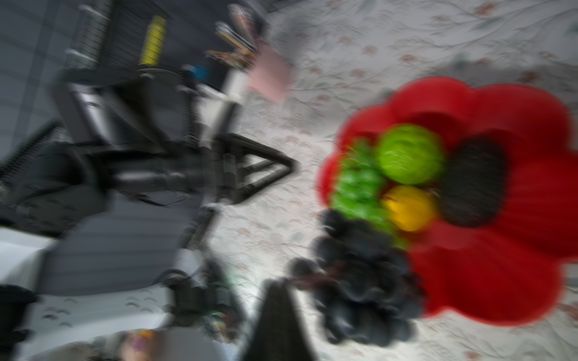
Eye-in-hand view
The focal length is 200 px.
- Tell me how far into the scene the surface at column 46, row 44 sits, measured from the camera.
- The surface at column 46, row 44 has a depth from the camera of 0.404m.
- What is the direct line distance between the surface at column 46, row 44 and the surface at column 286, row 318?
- In the real scene, the surface at column 46, row 44 and the surface at column 286, row 318 are separated by 0.645m, point to point.
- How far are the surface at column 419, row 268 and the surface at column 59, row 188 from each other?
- The segment joining the surface at column 419, row 268 and the surface at column 59, row 188 has a length of 0.388m.
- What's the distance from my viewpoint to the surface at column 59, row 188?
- From where the picture was taken, the surface at column 59, row 188 is about 0.185m away.
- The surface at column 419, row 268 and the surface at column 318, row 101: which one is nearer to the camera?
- Of the surface at column 318, row 101 and the surface at column 419, row 268, the one nearer the lens is the surface at column 419, row 268.
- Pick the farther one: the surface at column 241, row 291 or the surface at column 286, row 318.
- Of the two, the surface at column 241, row 291 and the surface at column 286, row 318, the farther is the surface at column 241, row 291.
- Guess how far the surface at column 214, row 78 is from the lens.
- The surface at column 214, row 78 sits 0.223m from the camera.
